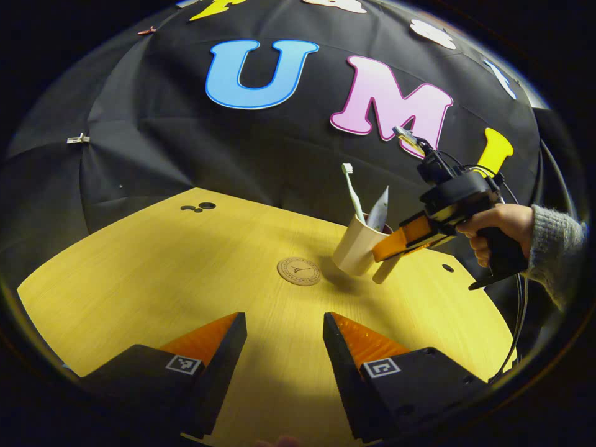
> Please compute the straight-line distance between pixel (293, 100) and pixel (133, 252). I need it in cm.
57.2 centimetres
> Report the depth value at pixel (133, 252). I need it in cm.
28.0 centimetres
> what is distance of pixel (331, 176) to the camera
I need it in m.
0.601 metres
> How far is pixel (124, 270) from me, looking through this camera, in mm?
232 millimetres
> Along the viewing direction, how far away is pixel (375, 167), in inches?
21.7 inches
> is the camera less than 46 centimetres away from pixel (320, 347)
yes
